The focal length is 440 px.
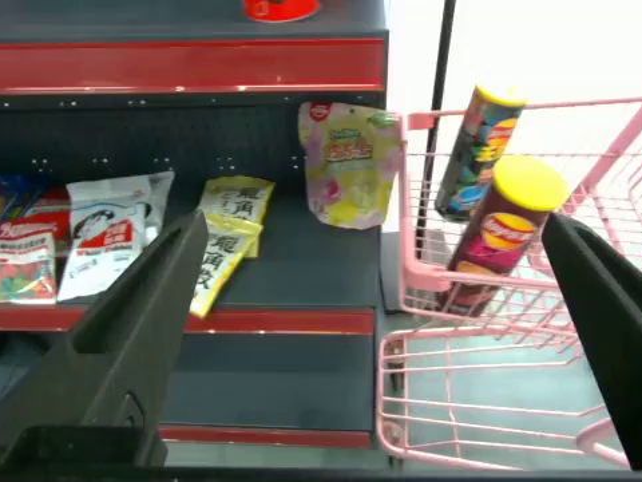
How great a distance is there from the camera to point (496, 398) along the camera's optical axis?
107.6cm

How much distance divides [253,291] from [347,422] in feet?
1.36

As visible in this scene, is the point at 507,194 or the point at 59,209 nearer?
the point at 507,194

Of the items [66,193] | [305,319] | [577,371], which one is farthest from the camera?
[577,371]

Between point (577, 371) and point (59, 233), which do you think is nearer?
point (59, 233)

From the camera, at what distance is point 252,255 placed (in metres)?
0.73

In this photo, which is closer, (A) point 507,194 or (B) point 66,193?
(A) point 507,194

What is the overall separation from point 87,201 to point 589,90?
2.11 metres

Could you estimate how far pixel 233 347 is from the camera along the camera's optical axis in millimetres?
1051

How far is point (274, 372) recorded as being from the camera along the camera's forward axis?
3.290 feet

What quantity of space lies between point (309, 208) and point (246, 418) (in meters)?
0.49

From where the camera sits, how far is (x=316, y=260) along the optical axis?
0.73 meters

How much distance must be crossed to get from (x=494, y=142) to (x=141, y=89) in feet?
1.31

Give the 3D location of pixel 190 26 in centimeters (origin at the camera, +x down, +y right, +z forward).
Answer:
(-17.9, -10.8, 37.0)

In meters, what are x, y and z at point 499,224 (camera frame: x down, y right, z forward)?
(-0.016, 0.171, 0.411)

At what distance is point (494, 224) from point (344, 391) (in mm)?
660

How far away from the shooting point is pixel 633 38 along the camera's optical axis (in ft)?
7.39

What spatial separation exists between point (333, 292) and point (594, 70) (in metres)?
2.10

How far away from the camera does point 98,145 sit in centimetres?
81.8

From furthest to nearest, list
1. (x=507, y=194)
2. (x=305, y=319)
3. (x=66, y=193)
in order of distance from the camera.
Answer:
(x=66, y=193), (x=305, y=319), (x=507, y=194)

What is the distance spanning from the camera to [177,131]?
78.6cm

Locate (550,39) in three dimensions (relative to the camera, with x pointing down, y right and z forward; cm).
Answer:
(-106.8, 121.7, 226.1)

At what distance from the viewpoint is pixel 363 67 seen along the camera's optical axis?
359 millimetres
